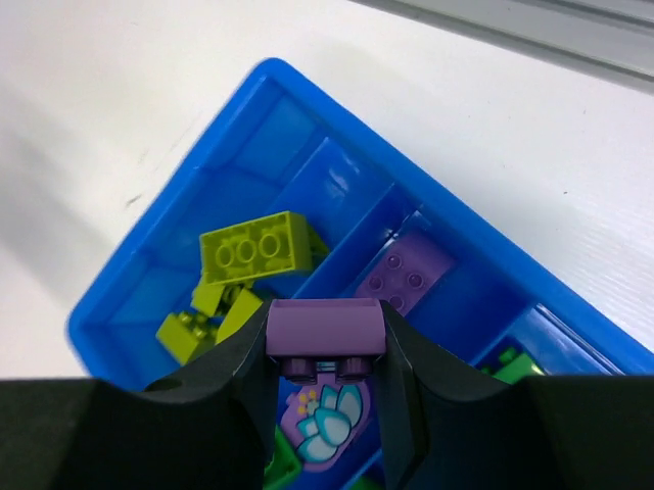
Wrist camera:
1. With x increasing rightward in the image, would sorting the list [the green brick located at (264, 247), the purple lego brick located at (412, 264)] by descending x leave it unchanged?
no
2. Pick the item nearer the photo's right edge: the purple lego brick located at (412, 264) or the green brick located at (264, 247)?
the purple lego brick
